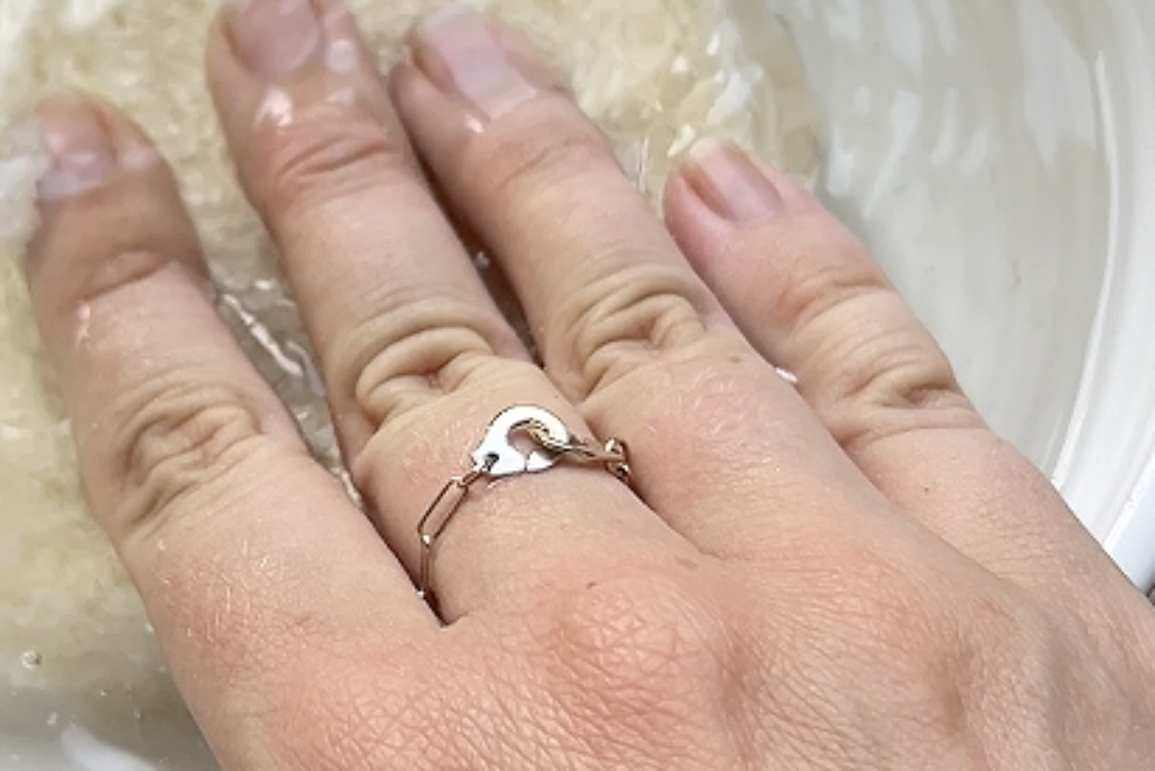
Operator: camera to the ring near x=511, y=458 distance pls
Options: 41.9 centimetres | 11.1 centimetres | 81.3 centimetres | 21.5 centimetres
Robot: 21.5 centimetres
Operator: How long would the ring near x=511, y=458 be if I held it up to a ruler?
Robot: 2.0 centimetres
